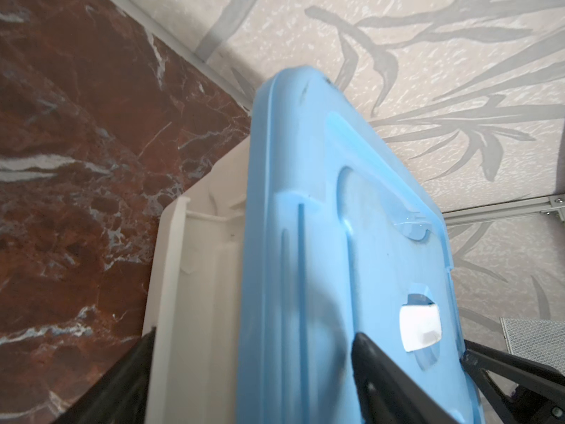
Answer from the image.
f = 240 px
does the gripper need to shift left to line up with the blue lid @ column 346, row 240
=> No
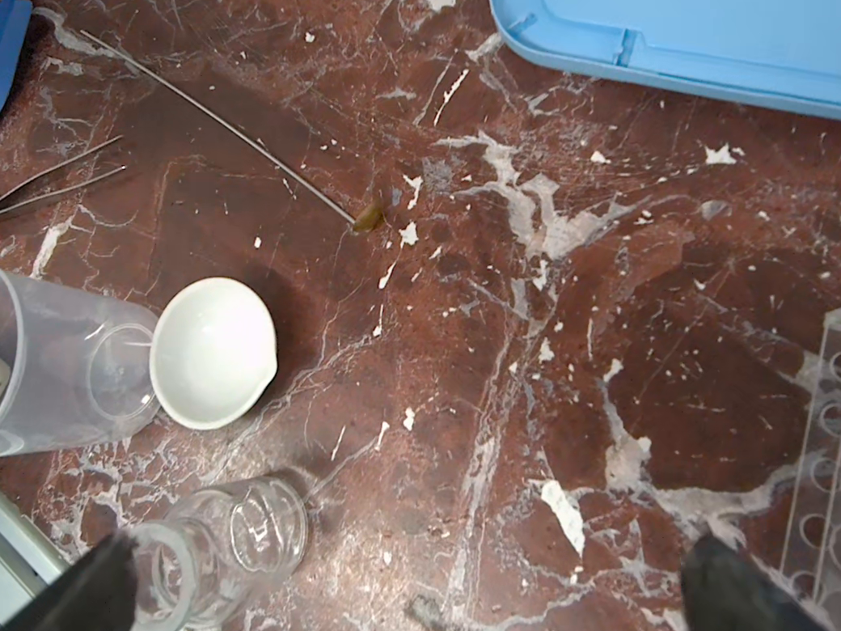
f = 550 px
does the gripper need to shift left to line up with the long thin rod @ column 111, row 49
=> Yes
